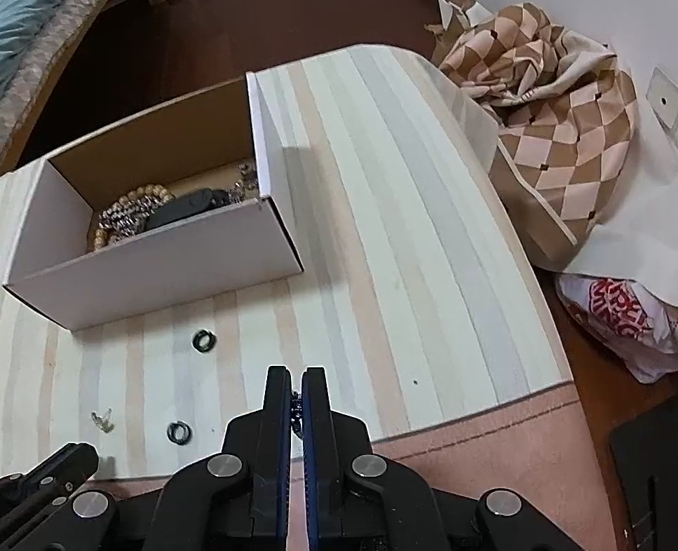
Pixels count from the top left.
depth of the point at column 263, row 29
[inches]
52.8 inches
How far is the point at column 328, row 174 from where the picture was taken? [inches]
11.7 inches
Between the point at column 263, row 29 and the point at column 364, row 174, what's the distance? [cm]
135.2 centimeters
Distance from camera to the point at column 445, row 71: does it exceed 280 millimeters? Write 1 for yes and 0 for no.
1
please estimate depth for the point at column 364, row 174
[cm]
29.1 centimeters
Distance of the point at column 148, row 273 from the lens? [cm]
22.9 centimeters
